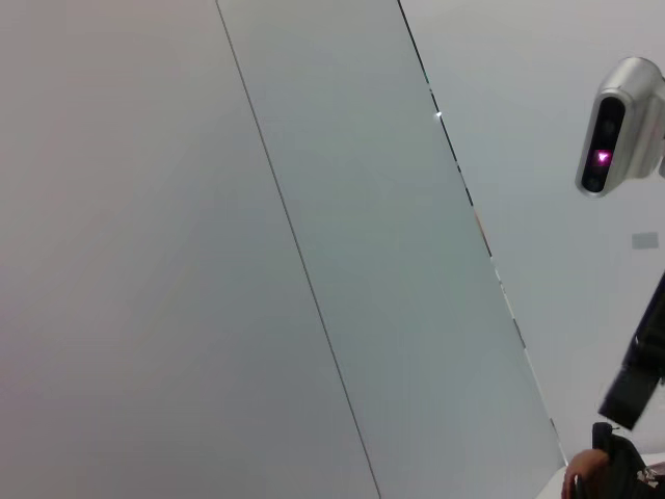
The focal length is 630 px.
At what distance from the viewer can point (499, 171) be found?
84.2 centimetres

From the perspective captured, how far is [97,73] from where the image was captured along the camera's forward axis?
1.537ft

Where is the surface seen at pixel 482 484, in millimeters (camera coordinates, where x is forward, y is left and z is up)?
(707, -174, -258)

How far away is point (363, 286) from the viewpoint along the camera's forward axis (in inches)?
25.28

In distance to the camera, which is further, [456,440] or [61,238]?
[456,440]

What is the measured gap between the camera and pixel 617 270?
0.813 m

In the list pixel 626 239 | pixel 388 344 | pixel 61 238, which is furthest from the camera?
pixel 626 239

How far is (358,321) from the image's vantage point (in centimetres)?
62.2

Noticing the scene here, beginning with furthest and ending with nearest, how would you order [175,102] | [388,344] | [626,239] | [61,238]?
[626,239]
[388,344]
[175,102]
[61,238]

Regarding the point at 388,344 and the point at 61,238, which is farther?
the point at 388,344

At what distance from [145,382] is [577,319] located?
60.2 cm

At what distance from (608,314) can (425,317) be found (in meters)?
0.274

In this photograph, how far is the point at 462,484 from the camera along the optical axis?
68.0 centimetres

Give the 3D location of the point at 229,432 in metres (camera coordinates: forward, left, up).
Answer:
(0.473, 0.072, -0.135)

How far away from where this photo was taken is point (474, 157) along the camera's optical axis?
33.49 inches

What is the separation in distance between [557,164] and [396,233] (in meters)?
0.253

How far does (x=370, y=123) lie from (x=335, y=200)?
0.133m

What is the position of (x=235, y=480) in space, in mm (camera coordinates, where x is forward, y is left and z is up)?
(466, 66, -167)

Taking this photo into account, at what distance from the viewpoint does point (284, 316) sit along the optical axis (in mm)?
548

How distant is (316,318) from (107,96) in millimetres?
257

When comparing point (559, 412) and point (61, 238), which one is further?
point (559, 412)

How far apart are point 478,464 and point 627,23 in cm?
52.8

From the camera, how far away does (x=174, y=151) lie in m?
0.503
